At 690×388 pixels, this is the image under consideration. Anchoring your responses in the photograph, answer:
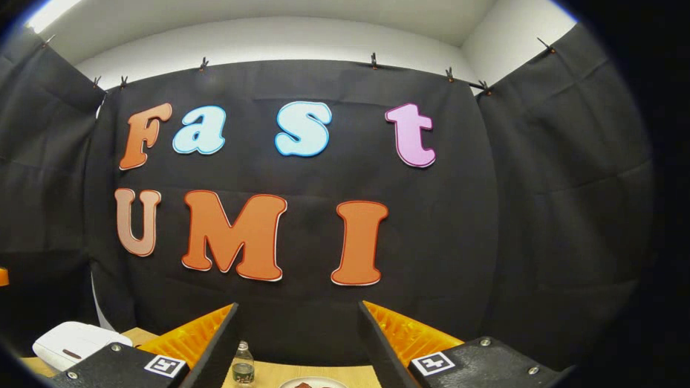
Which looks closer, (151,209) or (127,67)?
(151,209)

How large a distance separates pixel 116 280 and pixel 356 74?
136.4 cm

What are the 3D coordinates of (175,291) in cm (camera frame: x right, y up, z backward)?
(-57.2, -39.1, -61.3)

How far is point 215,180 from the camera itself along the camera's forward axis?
696 mm

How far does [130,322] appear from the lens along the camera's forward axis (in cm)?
54.1

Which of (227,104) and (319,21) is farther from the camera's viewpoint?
(319,21)

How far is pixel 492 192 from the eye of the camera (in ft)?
2.613

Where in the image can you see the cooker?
(73, 343)

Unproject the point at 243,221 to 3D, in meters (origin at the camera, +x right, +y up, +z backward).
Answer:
(-0.309, -0.098, -0.680)

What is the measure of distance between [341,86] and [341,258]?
0.697 metres

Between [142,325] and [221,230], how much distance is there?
65.5 centimetres

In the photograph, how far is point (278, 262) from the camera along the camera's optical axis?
67.2 cm

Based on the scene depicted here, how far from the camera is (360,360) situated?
2.033ft

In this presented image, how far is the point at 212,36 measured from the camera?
108.9 cm

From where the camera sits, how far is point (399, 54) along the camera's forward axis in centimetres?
128.8

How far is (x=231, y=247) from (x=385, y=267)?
483 millimetres

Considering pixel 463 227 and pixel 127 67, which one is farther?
pixel 127 67

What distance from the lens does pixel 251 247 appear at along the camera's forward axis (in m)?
0.668
